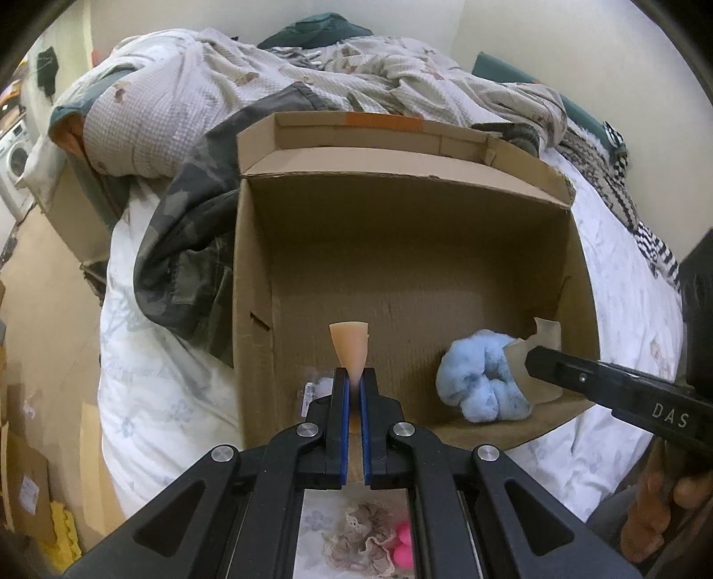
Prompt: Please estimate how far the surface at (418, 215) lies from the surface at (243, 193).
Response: I'd say 0.136 m.

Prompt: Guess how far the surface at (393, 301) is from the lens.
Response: The depth is 0.251 m.

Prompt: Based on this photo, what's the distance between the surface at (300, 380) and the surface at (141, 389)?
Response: Straight line: 0.161 m.

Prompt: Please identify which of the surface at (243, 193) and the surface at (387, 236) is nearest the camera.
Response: Looks like the surface at (243, 193).

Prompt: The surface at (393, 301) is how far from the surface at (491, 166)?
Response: About 0.242 m.

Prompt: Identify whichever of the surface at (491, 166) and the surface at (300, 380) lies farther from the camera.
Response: The surface at (491, 166) sits farther back.

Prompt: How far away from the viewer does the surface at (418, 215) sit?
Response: About 0.212 m from the camera.

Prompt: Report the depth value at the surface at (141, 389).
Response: Close to 0.196 m.

